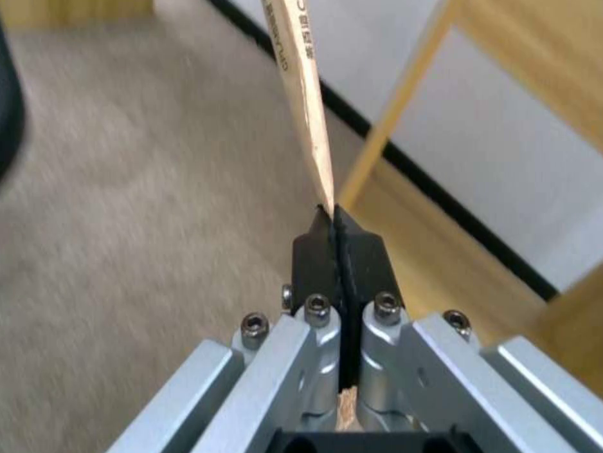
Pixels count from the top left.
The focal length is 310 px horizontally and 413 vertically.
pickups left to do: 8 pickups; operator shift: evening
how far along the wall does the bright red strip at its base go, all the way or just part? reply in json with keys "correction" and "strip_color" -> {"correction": "the strip at the base of the wall isn't red, and its full run can't be seen", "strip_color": "black"}
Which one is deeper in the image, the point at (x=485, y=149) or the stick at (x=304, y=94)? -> point at (x=485, y=149)
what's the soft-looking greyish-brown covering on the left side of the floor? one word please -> carpet
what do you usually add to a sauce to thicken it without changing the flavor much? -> a cornstarch slurry
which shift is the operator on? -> the operator is on the evening shift.
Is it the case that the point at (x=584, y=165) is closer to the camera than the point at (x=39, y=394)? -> No
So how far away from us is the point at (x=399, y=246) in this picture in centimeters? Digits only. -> 64.2
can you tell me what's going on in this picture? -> a metal gripper with black fingertips is holding a thin, tapered, light tan item with dark printing on it, above a greyish-brown floor with pale wooden furniture nearby.
